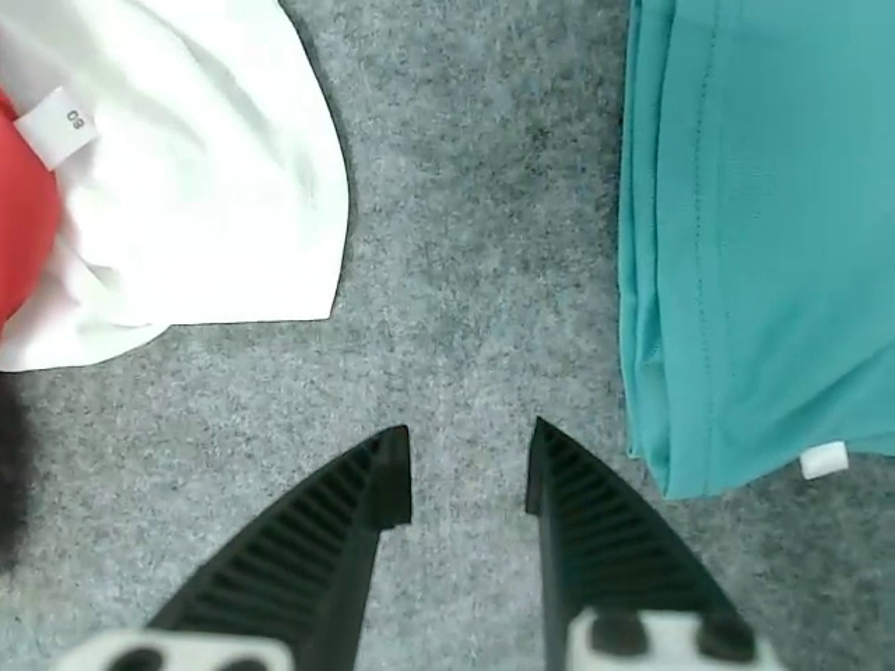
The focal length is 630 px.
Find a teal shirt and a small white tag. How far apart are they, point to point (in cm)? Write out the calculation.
Teal shirt: pixel (755, 238), depth ≈ 19.2 cm
Small white tag: pixel (825, 459), depth ≈ 20.4 cm
Gap in the image plane ≈ 7.5 cm
Depth gap = 20.4 − 19.2 = 1.2 cm
Total distance = √(gap in the image plane² + depth gap²) = √(7.5² + 1.2²) = 7.6 cm
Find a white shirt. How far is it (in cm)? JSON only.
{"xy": [183, 183], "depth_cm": 17.8}
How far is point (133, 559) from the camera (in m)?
0.227
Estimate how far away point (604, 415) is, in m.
0.206
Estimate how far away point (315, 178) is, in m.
0.185
